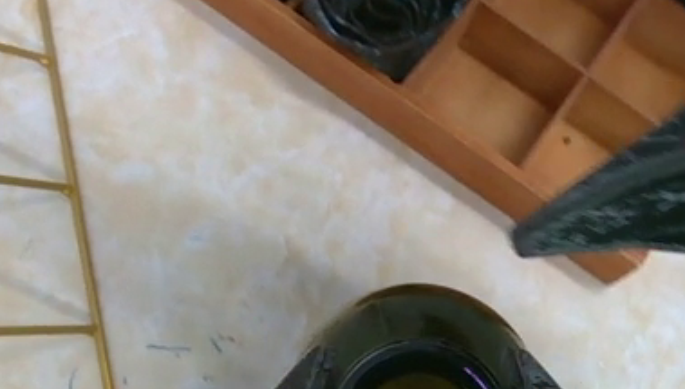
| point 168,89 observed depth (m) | 0.508 |
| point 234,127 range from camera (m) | 0.502 |
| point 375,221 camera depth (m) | 0.486 |
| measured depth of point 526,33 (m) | 0.487 |
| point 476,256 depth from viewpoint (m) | 0.483 |
